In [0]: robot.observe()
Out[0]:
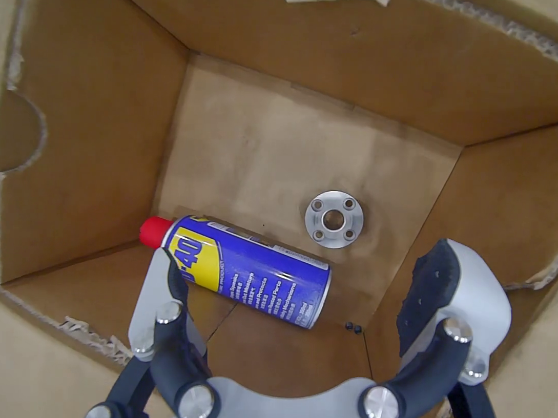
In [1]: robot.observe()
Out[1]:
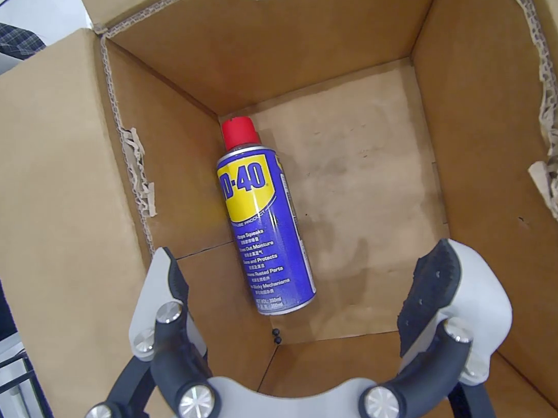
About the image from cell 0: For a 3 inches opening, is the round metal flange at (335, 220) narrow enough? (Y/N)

Y

